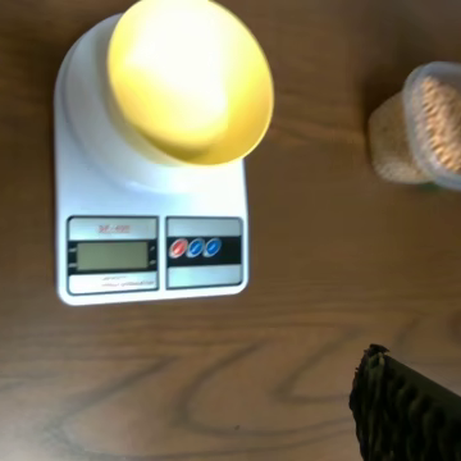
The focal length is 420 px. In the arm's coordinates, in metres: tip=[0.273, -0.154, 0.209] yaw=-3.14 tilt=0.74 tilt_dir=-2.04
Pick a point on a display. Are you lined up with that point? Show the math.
Display: at (103, 255)
Where the gripper would land if lowered vertically: (48, 332)
Offset right in the image ≈ 0.031 m
Offset up in the image ≈ 0.055 m
Image right, in the arm's axes = (cos(yaw), sin(yaw)) = (cos(-3.14), sin(-3.14)) = (-1.000, -0.002)
Image up, in the arm's axes = (-sin(yaw), cos(yaw)) = (0.002, -1.000)
Move = offset right · image right + offset up · image up = 0.031 · (-1.000, -0.002) + 0.055 · (0.002, -1.000) = (-0.031, -0.055) m
Target = tip + move = (0.273, -0.154) + (-0.031, -0.055) = (0.242, -0.209) m
Length of the move = √((-0.031)² + (-0.055)²) = 0.063 m
Lined up (within 0.02 m)? 0.063 ≥ 0.02, so no
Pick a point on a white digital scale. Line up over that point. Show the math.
White digital scale: at (150, 213)
Where the gripper would land if lowered vertically: (48, 332)
Offset right in the image ≈ 0.064 m
Offset up in the image ≈ 0.088 m
Image right, in the arm's axes = (cos(yaw), sin(yaw)) = (cos(-3.14), sin(-3.14)) = (-1.000, -0.002)
Image up, in the arm's axes = (-sin(yaw), cos(yaw)) = (0.002, -1.000)
Move = offset right · image right + offset up · image up = 0.064 · (-1.000, -0.002) + 0.088 · (0.002, -1.000) = (-0.064, -0.088) m
Target = tip + move = (0.273, -0.154) + (-0.064, -0.088) = (0.209, -0.242) m
Length of the move = √((-0.064)² + (-0.088)²) = 0.109 m
Lined up already (within 0.02 m)? 0.109 ≥ 0.02, so no
